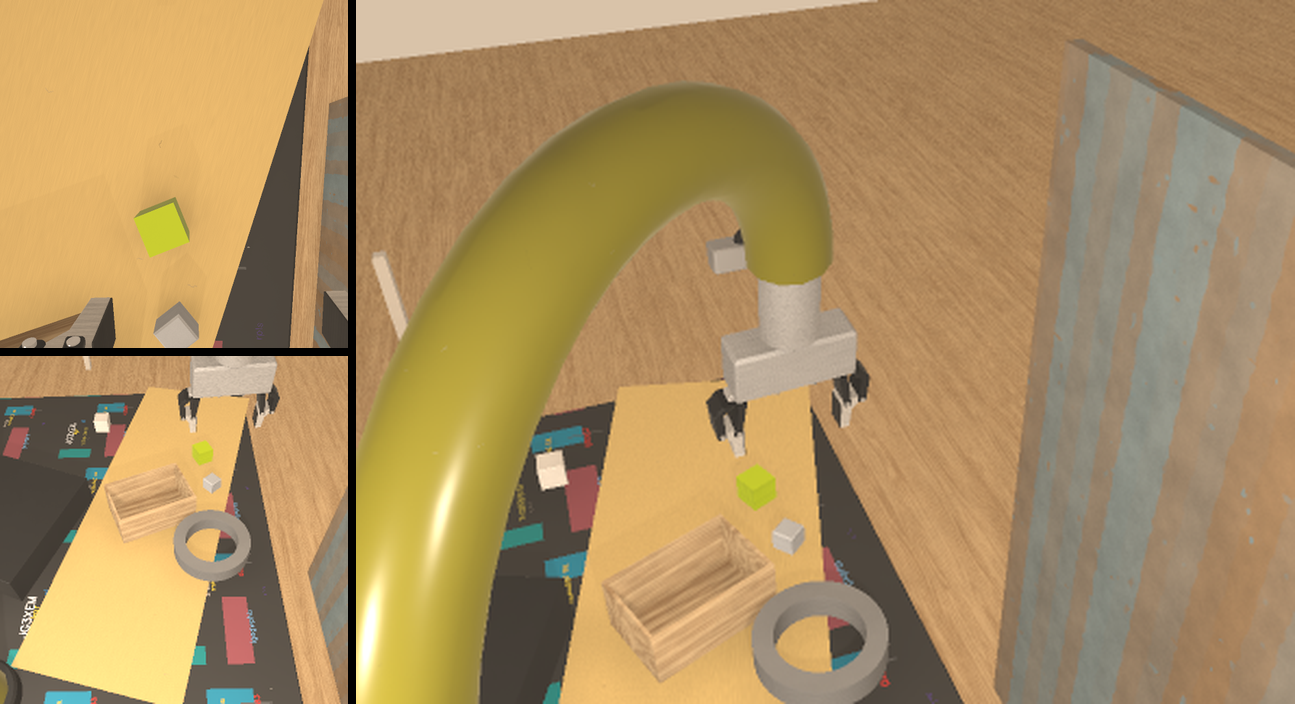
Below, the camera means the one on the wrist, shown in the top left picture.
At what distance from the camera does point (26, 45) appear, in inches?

9.2 inches

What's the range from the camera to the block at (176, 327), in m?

0.217 meters

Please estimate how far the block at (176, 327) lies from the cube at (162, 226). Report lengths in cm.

6.8 centimeters

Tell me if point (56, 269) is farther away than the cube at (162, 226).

yep

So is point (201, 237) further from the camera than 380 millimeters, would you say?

nope

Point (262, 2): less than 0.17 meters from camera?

nope

